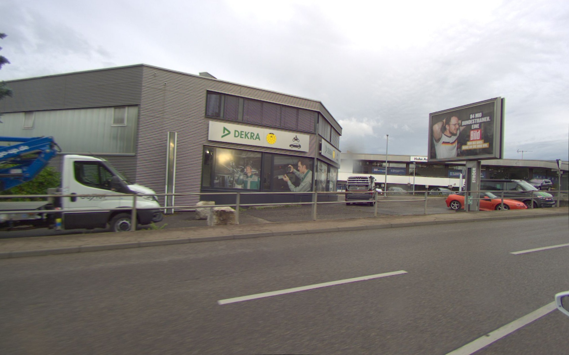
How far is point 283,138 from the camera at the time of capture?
1743 cm

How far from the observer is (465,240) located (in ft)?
23.3

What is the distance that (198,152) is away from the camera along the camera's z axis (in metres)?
15.5

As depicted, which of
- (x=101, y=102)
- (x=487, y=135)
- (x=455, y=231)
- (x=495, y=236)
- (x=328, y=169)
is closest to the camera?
(x=495, y=236)

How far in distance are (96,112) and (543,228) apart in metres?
19.9

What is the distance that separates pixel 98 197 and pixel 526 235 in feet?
37.7

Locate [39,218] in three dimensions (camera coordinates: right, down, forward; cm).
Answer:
(-625, 95, 737)

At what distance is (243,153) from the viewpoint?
16.7 meters

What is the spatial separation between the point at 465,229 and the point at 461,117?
917 centimetres

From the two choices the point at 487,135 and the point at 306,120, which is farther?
the point at 306,120

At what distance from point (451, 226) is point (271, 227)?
5716 mm

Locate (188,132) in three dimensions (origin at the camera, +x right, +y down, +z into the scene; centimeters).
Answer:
(-513, -237, 1531)

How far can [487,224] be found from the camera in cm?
951

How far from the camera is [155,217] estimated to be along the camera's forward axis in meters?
8.53

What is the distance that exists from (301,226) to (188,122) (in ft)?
33.0

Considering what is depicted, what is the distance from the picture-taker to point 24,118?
17787 millimetres

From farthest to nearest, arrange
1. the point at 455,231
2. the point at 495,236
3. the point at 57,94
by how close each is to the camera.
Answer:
the point at 57,94 → the point at 455,231 → the point at 495,236

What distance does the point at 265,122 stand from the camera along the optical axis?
678 inches

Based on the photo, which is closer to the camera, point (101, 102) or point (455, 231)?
point (455, 231)

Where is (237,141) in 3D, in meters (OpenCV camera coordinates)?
(-2.73, -2.04, 16.33)

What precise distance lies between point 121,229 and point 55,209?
1.86 m

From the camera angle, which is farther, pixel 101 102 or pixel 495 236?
pixel 101 102

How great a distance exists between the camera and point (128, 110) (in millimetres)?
14699
